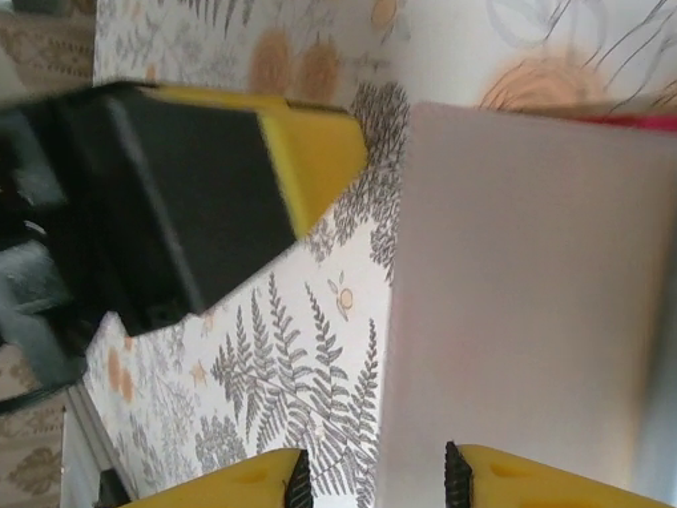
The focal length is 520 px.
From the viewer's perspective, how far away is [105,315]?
14.5cm

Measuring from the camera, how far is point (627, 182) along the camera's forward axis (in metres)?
0.10

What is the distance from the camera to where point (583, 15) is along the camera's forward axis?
0.12 metres

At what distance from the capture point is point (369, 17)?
0.19 meters

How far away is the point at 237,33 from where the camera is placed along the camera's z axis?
0.888ft

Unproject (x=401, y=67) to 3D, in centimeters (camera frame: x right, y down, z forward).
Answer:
(2.1, -6.2, 17.3)

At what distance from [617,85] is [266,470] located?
11.0 centimetres

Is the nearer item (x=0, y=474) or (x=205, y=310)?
(x=205, y=310)

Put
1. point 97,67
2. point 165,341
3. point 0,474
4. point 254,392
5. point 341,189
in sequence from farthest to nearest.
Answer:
1. point 0,474
2. point 97,67
3. point 165,341
4. point 254,392
5. point 341,189

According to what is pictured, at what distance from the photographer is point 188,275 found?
13.4 cm

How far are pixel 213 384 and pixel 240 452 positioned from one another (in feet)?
0.14

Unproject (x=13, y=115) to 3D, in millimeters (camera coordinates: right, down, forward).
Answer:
(-73, -31, 123)

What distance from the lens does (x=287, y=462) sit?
81mm

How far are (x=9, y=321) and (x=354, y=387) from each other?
4.41 inches

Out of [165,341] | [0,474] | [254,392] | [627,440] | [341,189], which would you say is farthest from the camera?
[0,474]

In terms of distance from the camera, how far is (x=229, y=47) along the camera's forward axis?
278 millimetres

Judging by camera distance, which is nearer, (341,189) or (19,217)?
(19,217)

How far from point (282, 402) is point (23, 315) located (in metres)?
0.13

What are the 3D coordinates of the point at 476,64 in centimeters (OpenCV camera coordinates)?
(4.0, -5.4, 14.8)

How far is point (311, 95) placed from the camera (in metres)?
0.22

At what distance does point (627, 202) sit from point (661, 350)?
0.03 meters

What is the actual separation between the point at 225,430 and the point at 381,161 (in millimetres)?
180

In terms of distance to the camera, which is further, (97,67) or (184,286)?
(97,67)
